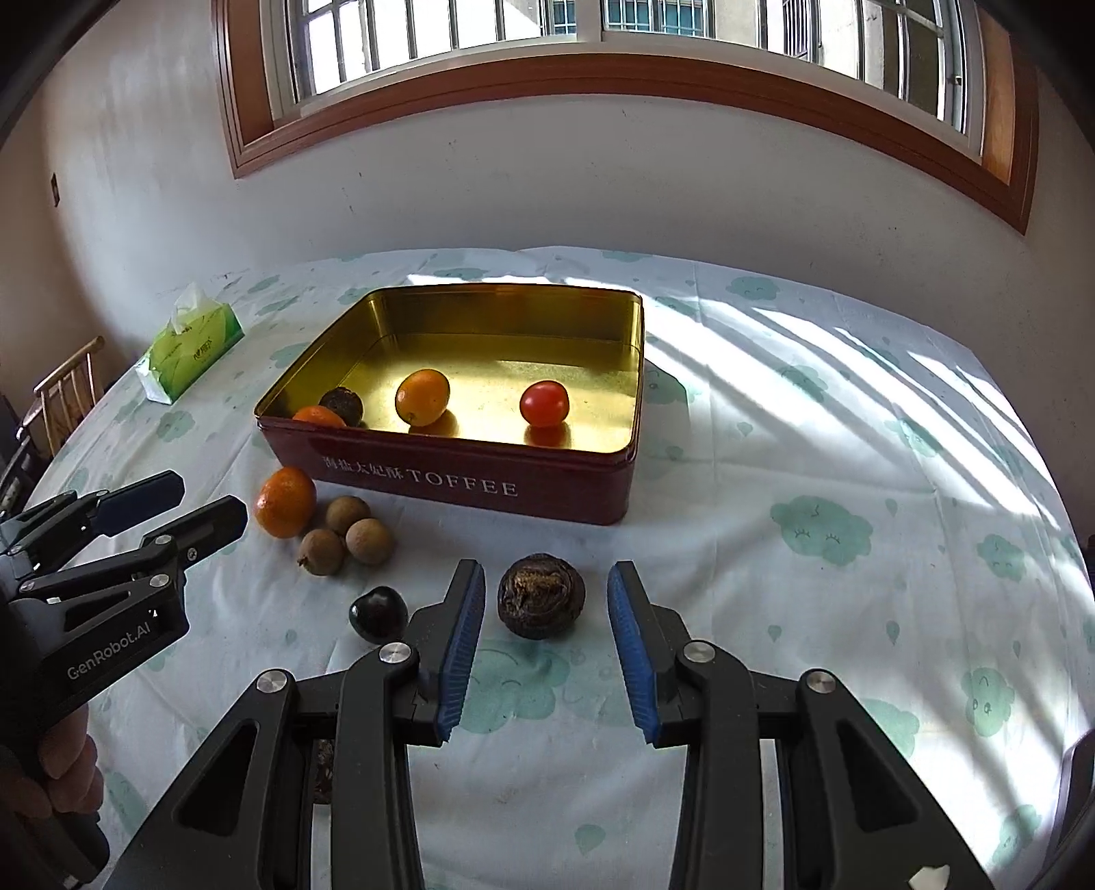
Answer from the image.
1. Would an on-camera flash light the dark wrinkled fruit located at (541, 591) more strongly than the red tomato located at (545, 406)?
Yes.
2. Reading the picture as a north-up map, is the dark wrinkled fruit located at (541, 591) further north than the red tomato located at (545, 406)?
No.
